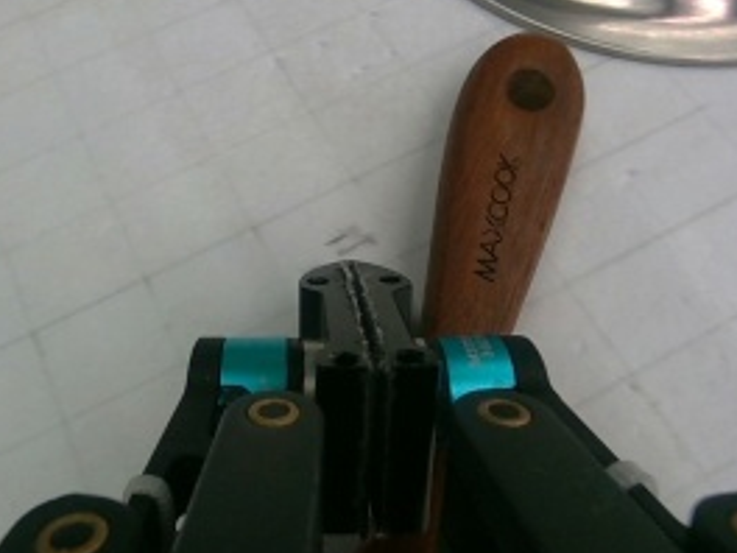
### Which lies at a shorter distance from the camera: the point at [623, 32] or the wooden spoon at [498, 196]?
the wooden spoon at [498, 196]

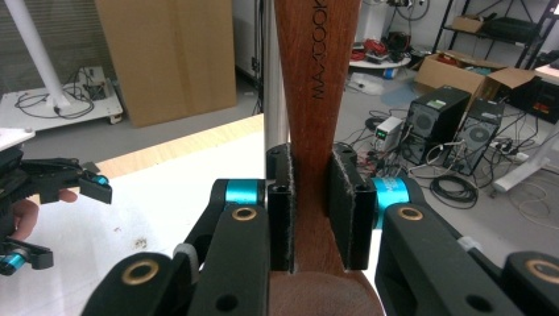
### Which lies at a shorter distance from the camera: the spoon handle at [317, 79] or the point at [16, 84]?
the spoon handle at [317, 79]

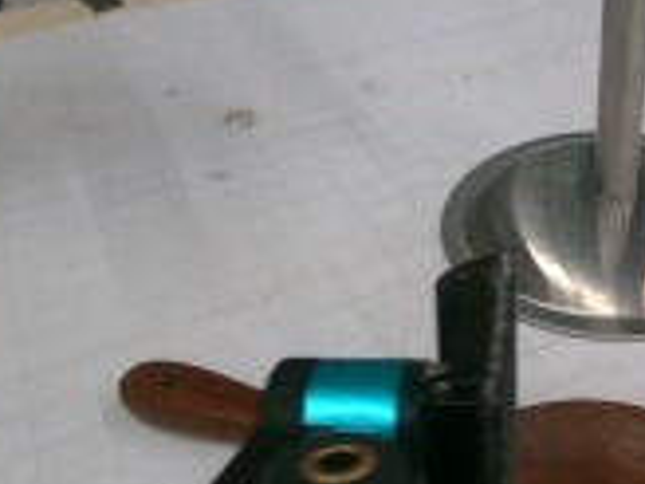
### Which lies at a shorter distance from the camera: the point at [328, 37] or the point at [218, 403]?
the point at [218, 403]

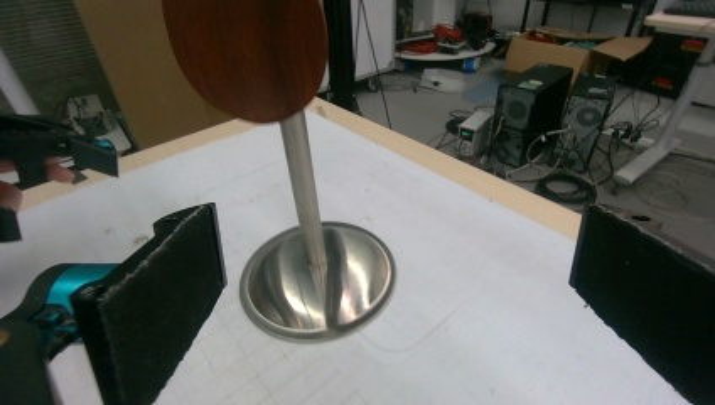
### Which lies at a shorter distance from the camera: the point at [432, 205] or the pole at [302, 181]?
the pole at [302, 181]

